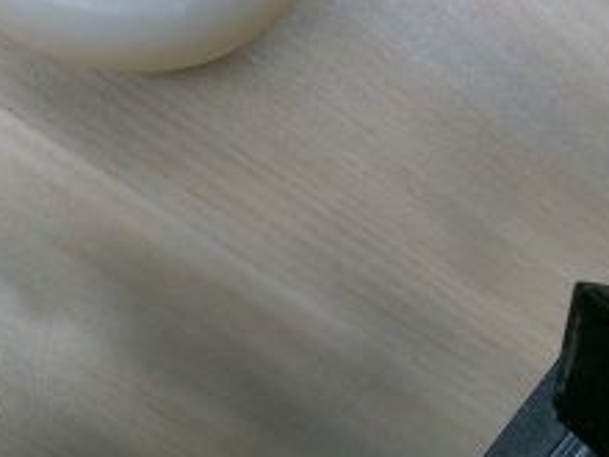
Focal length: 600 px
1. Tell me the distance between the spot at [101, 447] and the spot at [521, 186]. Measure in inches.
4.0 inches
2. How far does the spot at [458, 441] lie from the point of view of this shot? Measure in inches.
5.4 inches
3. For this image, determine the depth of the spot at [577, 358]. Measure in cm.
8.9 centimeters
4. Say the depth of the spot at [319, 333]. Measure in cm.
12.6 centimeters
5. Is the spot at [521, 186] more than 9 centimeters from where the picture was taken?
yes
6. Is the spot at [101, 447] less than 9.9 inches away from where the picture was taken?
yes
